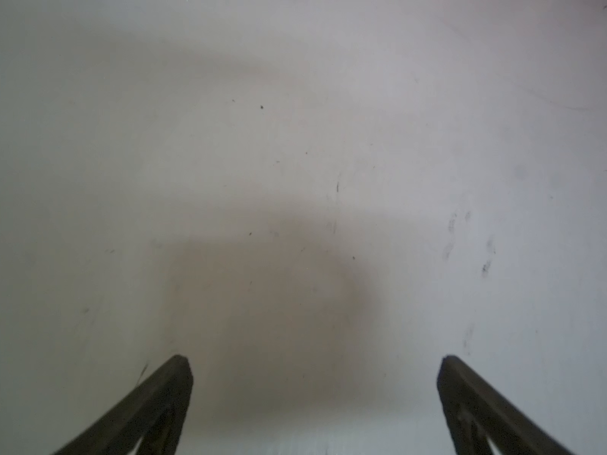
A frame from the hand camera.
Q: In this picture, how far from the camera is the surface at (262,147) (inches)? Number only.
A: 5.8
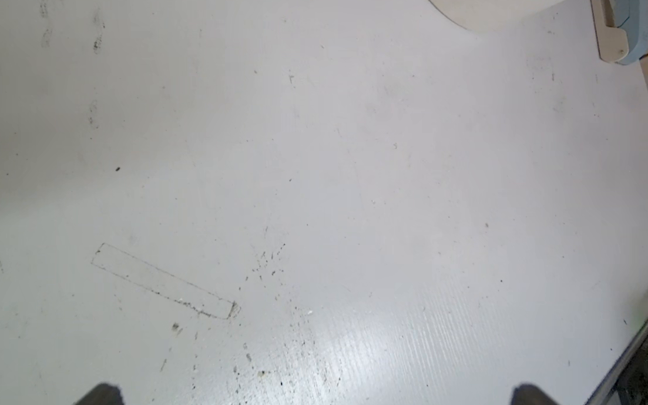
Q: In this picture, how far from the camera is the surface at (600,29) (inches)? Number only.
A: 22.2
